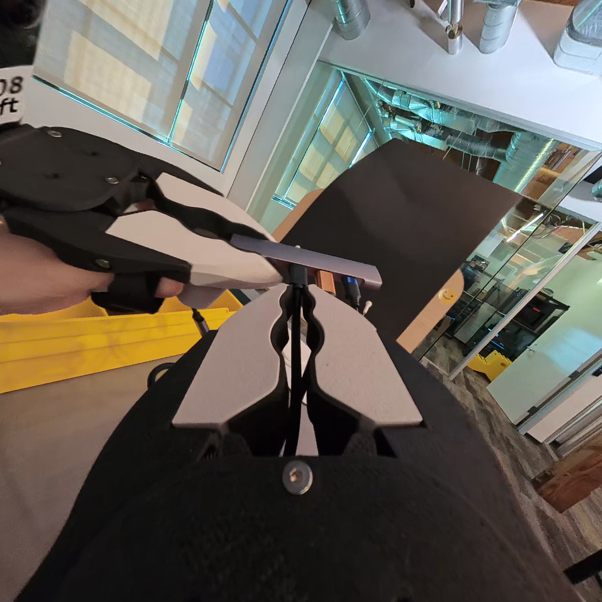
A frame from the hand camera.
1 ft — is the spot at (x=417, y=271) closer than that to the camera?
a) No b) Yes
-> a
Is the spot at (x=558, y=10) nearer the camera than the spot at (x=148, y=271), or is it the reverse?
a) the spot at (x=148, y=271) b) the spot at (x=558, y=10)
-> a
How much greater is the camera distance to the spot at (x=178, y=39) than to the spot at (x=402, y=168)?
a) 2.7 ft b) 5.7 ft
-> b
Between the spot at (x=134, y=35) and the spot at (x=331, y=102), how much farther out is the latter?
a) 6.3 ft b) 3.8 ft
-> a
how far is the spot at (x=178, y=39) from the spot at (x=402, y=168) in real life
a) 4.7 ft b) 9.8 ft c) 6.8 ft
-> b
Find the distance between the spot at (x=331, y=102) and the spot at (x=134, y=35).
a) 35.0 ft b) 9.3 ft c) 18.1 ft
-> b
